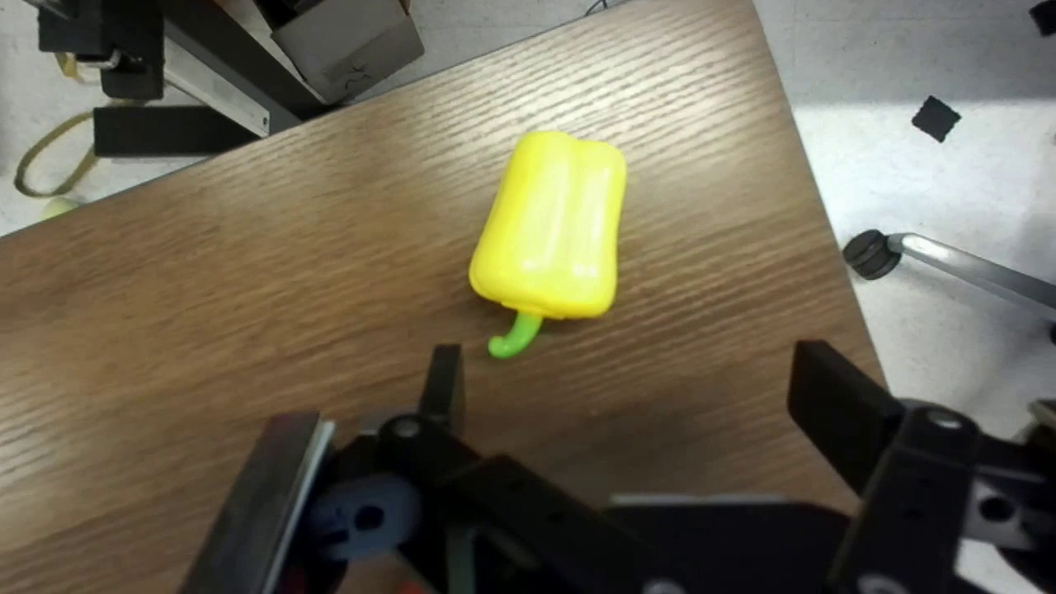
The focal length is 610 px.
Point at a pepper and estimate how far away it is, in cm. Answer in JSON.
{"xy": [551, 227], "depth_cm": 19.4}
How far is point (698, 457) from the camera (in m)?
0.235
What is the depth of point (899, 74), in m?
0.927
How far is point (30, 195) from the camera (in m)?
0.884
